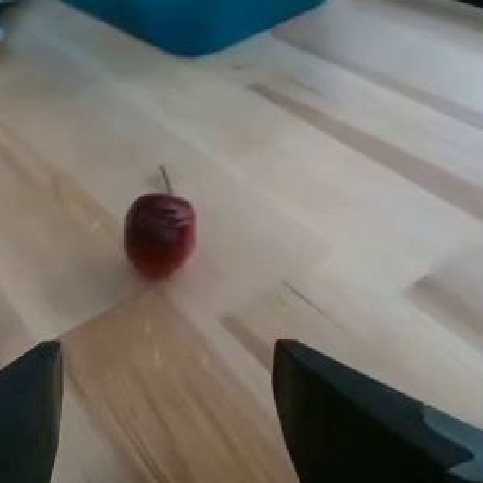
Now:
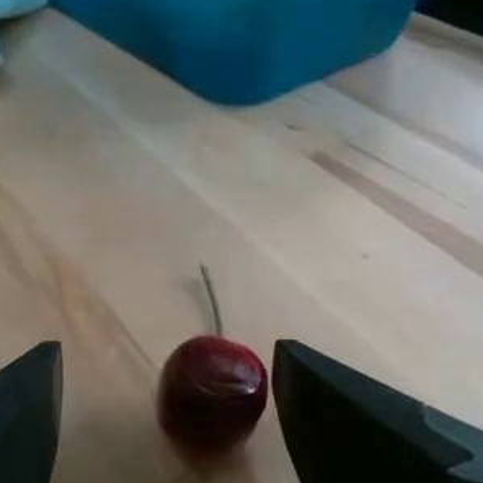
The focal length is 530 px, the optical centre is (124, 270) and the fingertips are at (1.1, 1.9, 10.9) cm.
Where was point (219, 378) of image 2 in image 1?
[162, 210]
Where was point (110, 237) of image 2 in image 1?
[95, 156]
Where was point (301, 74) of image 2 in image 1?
[246, 28]
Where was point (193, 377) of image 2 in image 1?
[145, 214]
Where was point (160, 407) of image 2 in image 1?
[126, 245]
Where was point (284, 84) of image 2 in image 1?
[233, 36]
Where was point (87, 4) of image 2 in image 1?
out of view
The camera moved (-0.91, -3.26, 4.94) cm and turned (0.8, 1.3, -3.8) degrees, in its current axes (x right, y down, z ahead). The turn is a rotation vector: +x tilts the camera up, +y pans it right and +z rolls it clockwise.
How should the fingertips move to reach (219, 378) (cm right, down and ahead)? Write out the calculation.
Match in image 1: (162, 210)
Lens distortion: small
With the camera's turn undone = (162, 210) rotated by (-0.8, -1.3, 3.8) degrees = (154, 220)
Parallax in y = 220 − 378 = -158 px
Pixels from centre = 220 − 270 = -50 px
Depth = (focal length × move down − pixels from centre × move ahead) / parallax = (530 × (-3.26) − (-50) × 4.94) / (-158) = (-1727.8 − (-247)) / (-158) = -1480.8 / (-158) = 9.4 cm
Right of the camera = (x − centre x) × depth / focal length = (219 − 124) × 9.4 / 530 = 1.7 cm
Down from the camera = (y − centre y) × depth / focal length = (378 − 270) × 9.4 / 530 = 1.9 cm
Offset = (right, down, depth) − fingertips = (1.7, 1.9, 9.4) − (1.1, 1.9, 10.9) = (0.6, 0.0, -1.5) cm
Between the fingers? yes
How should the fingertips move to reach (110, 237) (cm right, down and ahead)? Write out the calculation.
Match in image 1: (95, 156)
Lens distortion: small
With the camera's turn undone = (95, 156) rotated by (-0.8, -1.3, 3.8) degrees = (90, 162)
Parallax in y = 162 − 237 = -75 px
Pixels from centre = 162 − 270 = -108 px
Depth = (focal length × move down − pixels from centre × move ahead) / parallax = (530 × (-3.26) − (-108) × 4.94) / (-75) = (-1727.8 − (-533.52)) / (-75) = -1194.28 / (-75) = 15.9 cm
Right of the camera = (x − centre x) × depth / focal length = (110 − 124) × 15.9 / 530 = -0.4 cm
Down from the camera = (y − centre y) × depth / focal length = (237 − 270) × 15.9 / 530 = -1.0 cm
Offset = (right, down, depth) − fingertips = (-0.4, -1.0, 15.9) − (1.1, 1.9, 10.9) = (-1.5, -2.9, 5.0) cm
Between the fingers? no
